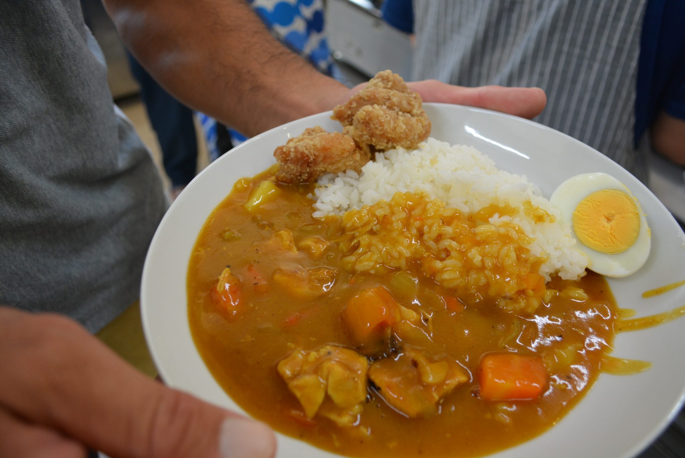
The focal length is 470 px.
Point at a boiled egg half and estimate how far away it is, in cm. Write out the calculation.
Position in the image: (604, 222)
Edge pixels: (573, 177), (637, 269)
Apparent span = sqrt((637 - 573)^2 + (269 - 177)^2) = 112 px
Physical span ≈ 5.2 cm
Distance = focal length * physical span / apparent span = 470 * 5.2 / 112 = 21.8 cm
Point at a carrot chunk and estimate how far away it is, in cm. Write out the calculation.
Position in the image: (511, 376)
Edge pixels: (478, 377), (546, 376)
Apparent span = sqrt((546 - 478)^2 + (377 - 376)^2) = 68 px
Physical span ≈ 2.5 cm
Distance = focal length * physical span / apparent span = 470 * 2.5 / 68 = 17.3 cm
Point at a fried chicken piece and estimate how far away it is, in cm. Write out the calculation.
Position in the image: (317, 156)
Edge pixels: (278, 162), (367, 151)
Apparent span = sqrt((367 - 278)^2 + (162 - 151)^2) = 90 px
Physical span ≈ 4.7 cm
Distance = focal length * physical span / apparent span = 470 * 4.7 / 90 = 24.5 cm
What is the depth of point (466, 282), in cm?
21.2
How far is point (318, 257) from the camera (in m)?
0.220
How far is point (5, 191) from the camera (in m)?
0.194
